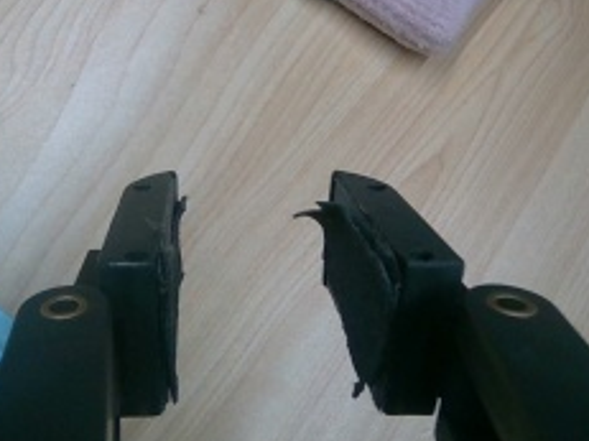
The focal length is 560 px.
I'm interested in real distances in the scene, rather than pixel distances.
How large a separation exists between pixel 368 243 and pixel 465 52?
0.188 meters

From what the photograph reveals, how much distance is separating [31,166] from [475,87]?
0.601ft

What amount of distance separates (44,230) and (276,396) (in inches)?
3.86

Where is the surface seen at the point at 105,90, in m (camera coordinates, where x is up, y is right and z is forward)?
(0.050, -0.072, 0.203)

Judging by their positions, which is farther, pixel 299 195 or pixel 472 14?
pixel 472 14

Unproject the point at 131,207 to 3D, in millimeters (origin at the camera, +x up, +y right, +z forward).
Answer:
(2, -29, 96)

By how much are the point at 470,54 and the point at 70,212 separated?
0.593 feet

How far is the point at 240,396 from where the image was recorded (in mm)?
184

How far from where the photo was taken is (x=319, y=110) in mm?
225

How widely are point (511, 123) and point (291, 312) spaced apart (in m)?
0.127

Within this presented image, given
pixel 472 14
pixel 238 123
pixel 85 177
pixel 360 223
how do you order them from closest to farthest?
pixel 360 223
pixel 85 177
pixel 238 123
pixel 472 14

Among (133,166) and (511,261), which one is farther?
(511,261)

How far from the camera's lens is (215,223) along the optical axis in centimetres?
20.0

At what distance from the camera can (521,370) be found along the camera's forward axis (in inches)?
2.61

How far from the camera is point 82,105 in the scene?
199mm

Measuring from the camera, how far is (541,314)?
7.7 cm

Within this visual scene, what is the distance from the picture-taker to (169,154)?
203 millimetres

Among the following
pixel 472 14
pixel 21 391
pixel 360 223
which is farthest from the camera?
pixel 472 14

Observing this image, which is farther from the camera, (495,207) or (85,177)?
(495,207)

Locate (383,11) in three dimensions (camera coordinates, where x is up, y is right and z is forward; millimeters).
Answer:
(85, 35, 233)

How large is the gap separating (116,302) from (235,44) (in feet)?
0.549

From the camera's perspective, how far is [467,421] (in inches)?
2.95

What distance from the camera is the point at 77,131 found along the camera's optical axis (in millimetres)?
196
